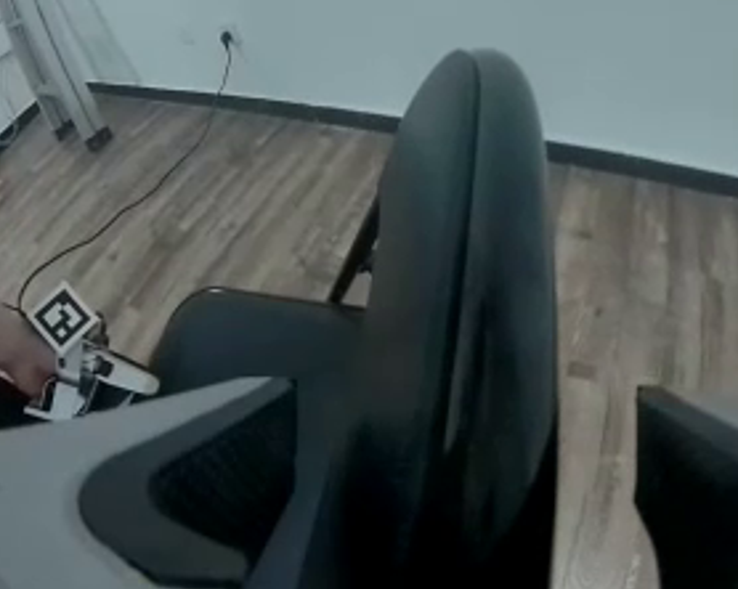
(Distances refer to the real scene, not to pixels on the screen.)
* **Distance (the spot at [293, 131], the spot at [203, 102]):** 22.3 in
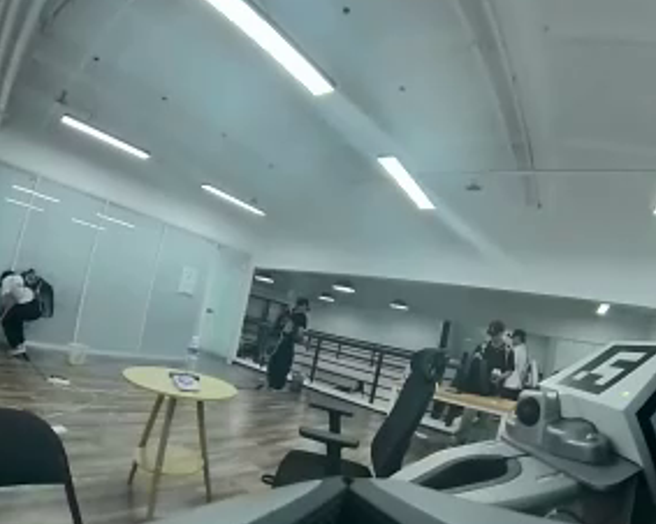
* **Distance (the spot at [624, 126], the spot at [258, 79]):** 141.4 in
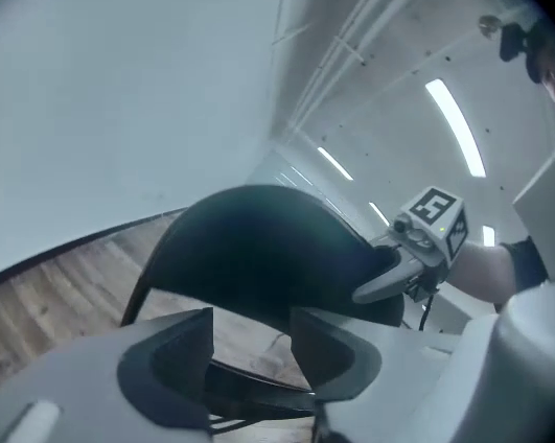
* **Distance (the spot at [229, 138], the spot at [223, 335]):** 86.9 in
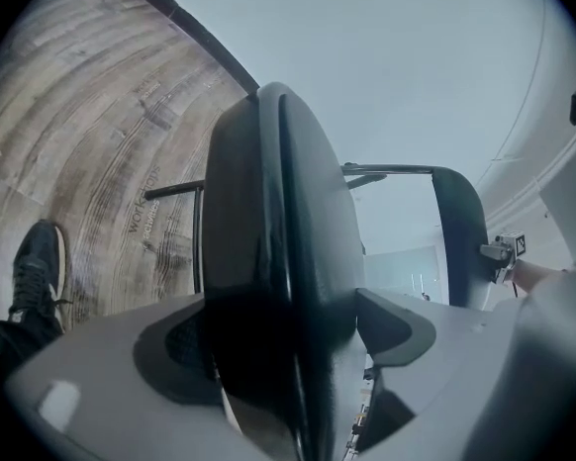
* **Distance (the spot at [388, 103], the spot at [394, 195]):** 50.5 in
